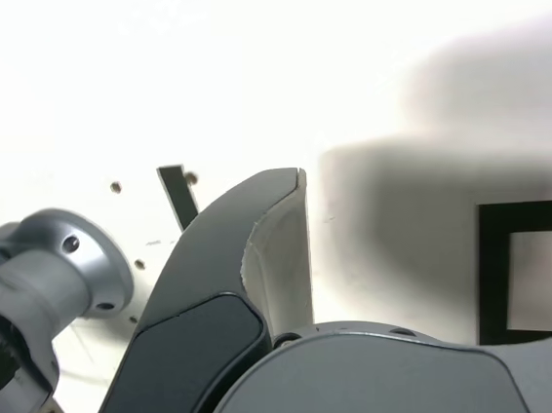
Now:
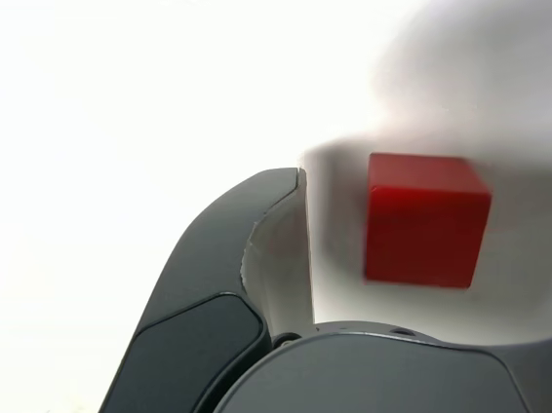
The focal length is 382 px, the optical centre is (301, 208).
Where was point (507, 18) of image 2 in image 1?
out of view
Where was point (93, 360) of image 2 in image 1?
[418, 128]
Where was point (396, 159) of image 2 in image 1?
out of view
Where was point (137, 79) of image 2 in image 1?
out of view
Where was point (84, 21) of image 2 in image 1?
out of view
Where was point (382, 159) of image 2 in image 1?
out of view
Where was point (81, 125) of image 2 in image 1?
out of view
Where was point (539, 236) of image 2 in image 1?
out of view
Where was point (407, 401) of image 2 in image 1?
on the gripper
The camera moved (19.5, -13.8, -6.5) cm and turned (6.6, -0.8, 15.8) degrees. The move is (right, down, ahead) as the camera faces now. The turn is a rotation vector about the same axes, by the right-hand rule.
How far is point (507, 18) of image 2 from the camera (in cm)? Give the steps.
In image 1: out of view, so can't triangulate
Depth ≈ 13.5 cm
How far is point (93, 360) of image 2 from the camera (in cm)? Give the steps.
In image 1: (418, 128)
Lens distortion: small
Corrected for the turn = (418, 128) rotated by (-6.6, 0.8, -15.8) degrees = (401, 143)
Disparity in x = 401 - 93 = 308 px
Pixels from centre = 401 - 301 = 100 px
Depth = (focal length * move right - pixels from centre * move ahead) / disparity = (382 * 19.5 - 100 * (-6.5)) / 308 = (7449 - (-650)) / 308 = 8099 / 308 = 26.3 cm
